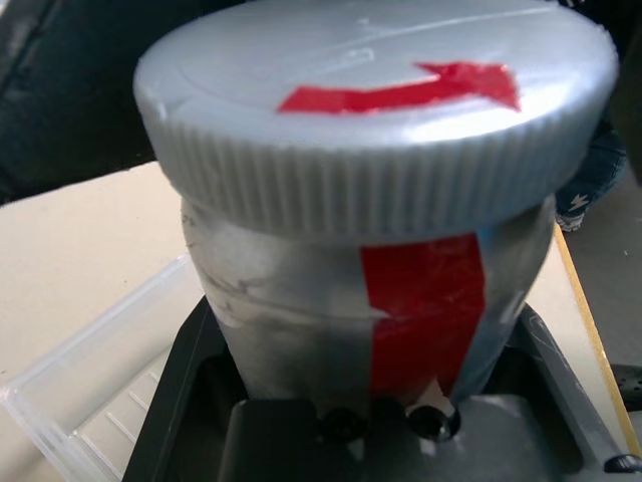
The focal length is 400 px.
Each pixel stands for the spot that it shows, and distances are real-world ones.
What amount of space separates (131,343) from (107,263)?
7.2 cm

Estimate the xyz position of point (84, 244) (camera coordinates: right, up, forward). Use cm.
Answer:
(-16.3, -0.1, 27.3)

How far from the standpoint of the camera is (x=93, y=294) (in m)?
0.243

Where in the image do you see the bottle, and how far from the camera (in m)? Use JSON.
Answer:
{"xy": [381, 301], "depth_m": 0.054}

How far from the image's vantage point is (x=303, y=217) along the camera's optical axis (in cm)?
4.6

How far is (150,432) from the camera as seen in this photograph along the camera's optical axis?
0.069 meters

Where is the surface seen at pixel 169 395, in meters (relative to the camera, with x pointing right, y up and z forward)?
(-0.028, -0.028, 0.074)

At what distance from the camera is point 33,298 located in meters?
0.237

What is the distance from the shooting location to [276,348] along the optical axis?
0.062m

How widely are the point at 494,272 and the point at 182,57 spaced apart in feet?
0.166

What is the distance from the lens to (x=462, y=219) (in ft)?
0.154

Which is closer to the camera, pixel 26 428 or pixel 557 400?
pixel 557 400

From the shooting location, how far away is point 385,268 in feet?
0.168

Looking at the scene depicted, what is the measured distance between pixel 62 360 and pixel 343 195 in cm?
22.2

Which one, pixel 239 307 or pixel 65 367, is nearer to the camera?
pixel 239 307

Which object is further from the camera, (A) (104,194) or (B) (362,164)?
(A) (104,194)

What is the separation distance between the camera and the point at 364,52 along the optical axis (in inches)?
1.98
